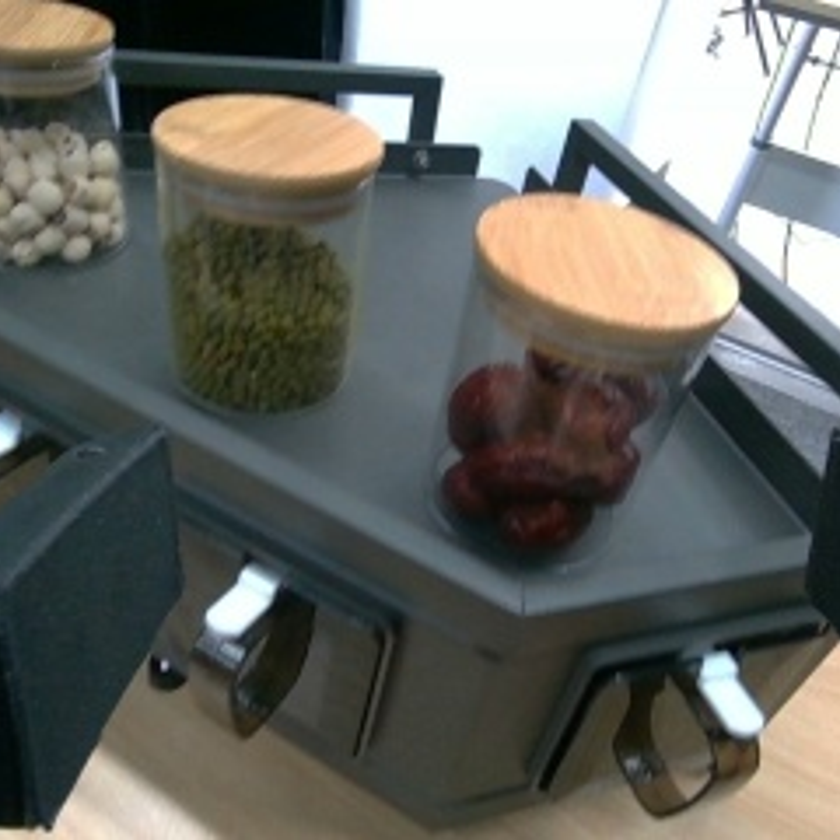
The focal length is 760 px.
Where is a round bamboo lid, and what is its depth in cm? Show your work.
Position in the image: (281, 148)
Edges: (151, 129), (380, 160)
Apparent size = sqrt((380 - 151)^2 + (160 - 129)^2) = 231 px
True size ≈ 6.5 cm
Depth = focal length * true size / apparent size = 760 * 6.5 / 231 = 21.4 cm
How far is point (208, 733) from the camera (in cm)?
30.4
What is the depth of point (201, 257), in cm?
22.3
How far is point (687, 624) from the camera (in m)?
0.219
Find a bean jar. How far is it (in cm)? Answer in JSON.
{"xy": [600, 309], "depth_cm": 16.7}
